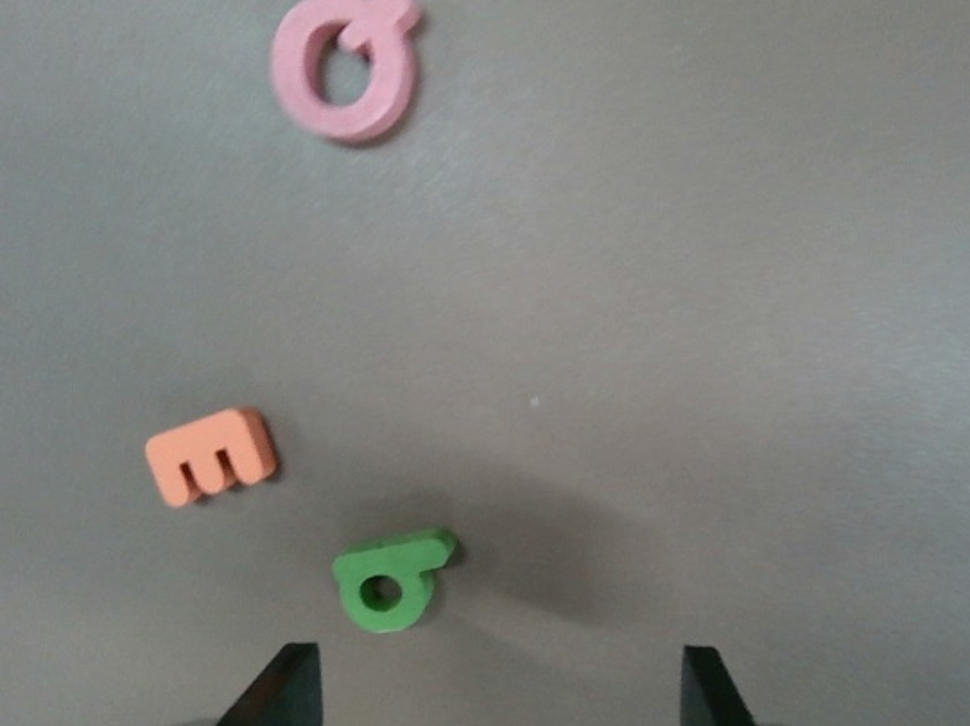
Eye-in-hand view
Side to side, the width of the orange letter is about 21 millimetres.
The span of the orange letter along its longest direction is 34 millimetres.
